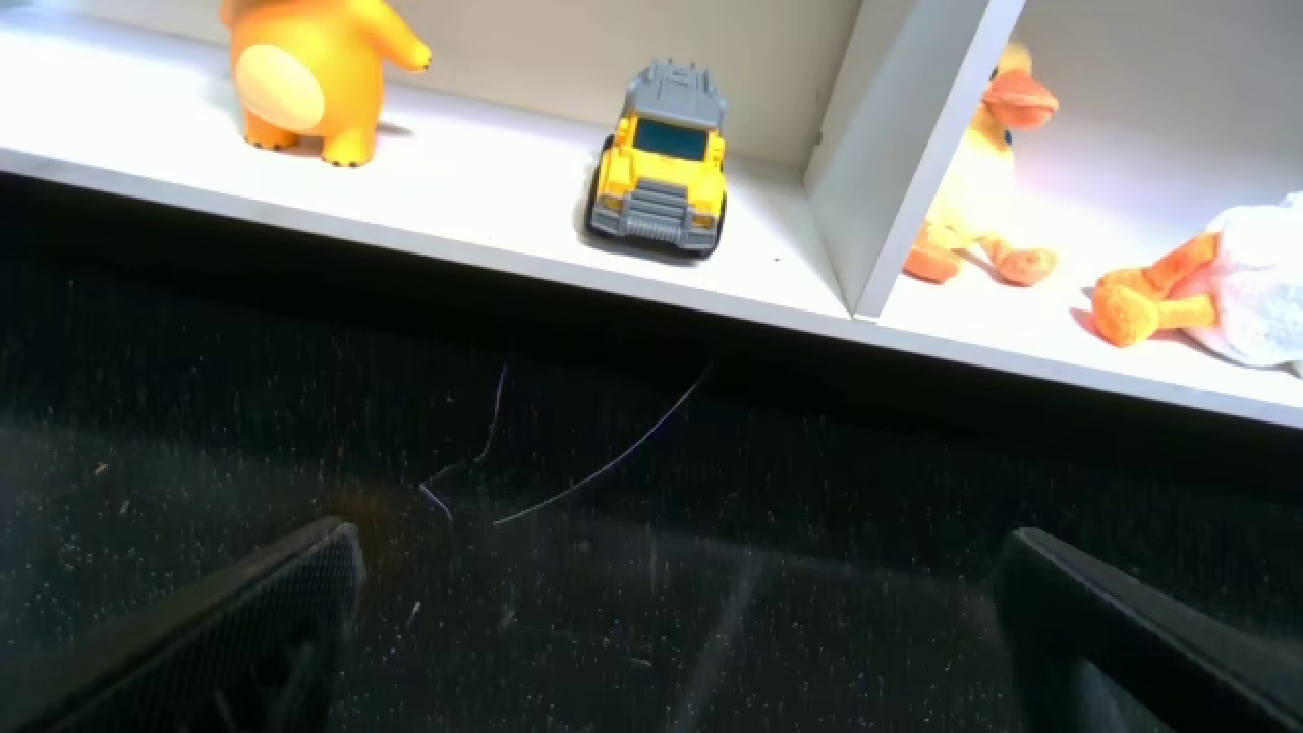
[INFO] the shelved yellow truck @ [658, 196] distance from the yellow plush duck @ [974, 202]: 18 cm.
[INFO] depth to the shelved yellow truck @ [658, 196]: 28 cm.
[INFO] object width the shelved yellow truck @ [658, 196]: 5 cm.
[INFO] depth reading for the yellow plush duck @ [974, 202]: 34 cm.
